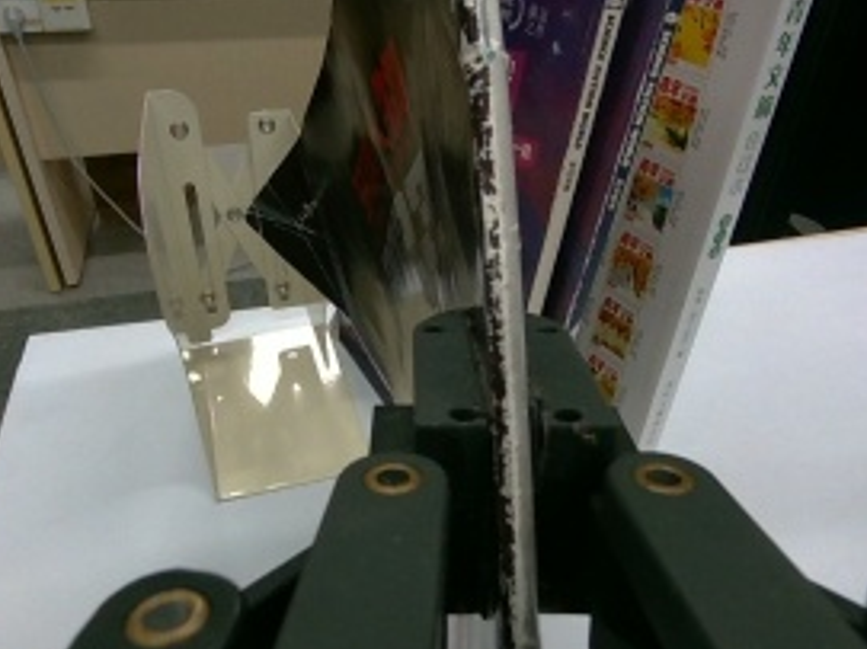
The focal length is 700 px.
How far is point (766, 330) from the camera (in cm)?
49.9
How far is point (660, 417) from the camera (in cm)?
35.6
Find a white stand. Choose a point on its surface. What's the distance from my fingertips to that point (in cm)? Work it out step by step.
Where the fingertips would meet: at (486, 363), depth: about 11.4 cm
White stand: at (279, 426), depth: about 40.7 cm
Forward = object depth - fingertip depth = 40.7 - 11.4 = 29.3 cm
Right of the fingertips: about -9.6 cm
Down from the fingertips: about 5.7 cm
Distance = sqrt(forward^2 + right^2 + down^2) = sqrt(29.3^2 + (-9.6)^2 + 5.7^2) = 31.4 cm
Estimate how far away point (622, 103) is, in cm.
23.9
